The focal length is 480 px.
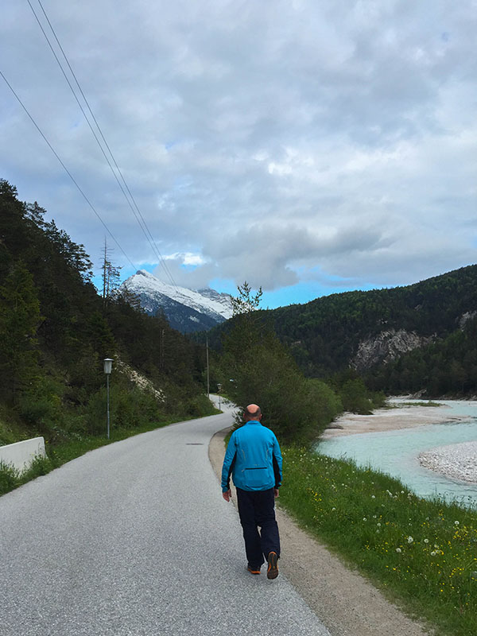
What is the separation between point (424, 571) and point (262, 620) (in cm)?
235

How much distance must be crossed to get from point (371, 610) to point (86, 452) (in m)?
16.5

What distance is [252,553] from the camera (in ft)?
18.0

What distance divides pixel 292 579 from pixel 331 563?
93 centimetres

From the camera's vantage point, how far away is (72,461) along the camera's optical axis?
16.2 m

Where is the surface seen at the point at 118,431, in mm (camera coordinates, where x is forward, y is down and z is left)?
(29688, 6961, 7401)

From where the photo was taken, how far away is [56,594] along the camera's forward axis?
482cm

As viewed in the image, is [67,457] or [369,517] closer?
[369,517]

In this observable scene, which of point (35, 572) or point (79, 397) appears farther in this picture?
point (79, 397)

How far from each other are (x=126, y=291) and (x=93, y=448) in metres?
52.9

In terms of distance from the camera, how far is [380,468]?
22.7 meters

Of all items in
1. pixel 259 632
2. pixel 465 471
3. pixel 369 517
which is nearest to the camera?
pixel 259 632

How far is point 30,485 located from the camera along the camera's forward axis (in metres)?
11.5

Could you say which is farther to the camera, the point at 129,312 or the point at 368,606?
the point at 129,312

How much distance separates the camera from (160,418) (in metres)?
44.2

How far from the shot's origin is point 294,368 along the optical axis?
34.2m

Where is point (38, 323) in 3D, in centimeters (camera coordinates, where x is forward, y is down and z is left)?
(2797, 35, 1157)

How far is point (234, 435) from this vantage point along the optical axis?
19.4ft

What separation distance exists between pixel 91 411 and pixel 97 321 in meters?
18.7

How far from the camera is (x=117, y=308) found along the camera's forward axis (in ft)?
207

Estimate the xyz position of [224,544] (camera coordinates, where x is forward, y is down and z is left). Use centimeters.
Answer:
(671, 314, 19)

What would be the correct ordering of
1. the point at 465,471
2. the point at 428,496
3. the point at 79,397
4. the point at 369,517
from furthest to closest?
the point at 79,397 → the point at 465,471 → the point at 428,496 → the point at 369,517

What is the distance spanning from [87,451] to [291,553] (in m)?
15.0
